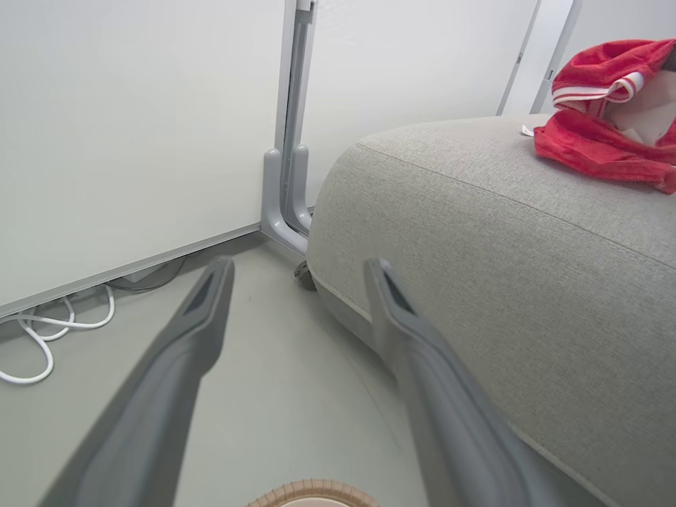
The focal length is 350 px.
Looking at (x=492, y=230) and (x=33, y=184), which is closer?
(x=492, y=230)

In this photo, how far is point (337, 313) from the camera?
0.557 m

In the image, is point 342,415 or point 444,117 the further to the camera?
point 444,117

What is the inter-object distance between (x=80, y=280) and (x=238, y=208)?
305 millimetres

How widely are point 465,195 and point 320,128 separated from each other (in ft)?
1.573

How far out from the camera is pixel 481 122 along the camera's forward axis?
1.745 feet

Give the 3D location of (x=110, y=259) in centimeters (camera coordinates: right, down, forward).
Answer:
(-37.2, 1.0, 53.3)

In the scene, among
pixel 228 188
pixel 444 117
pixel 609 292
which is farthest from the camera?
pixel 444 117

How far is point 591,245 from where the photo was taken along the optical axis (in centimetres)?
30.2

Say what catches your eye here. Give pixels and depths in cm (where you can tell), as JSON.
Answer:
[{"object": "grey post", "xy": [286, 140], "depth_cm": 71.2}, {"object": "white cable", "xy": [36, 339]}]

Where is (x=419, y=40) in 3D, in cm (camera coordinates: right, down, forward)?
(20.1, -52.7, 84.1)

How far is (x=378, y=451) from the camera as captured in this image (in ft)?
1.509

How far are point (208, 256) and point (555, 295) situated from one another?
63.8 centimetres

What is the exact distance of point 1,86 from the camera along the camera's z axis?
0.336 meters

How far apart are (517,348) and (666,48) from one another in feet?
1.035

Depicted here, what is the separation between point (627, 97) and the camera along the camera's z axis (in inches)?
13.19

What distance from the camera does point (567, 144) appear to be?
0.363m

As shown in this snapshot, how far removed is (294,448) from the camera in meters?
0.442
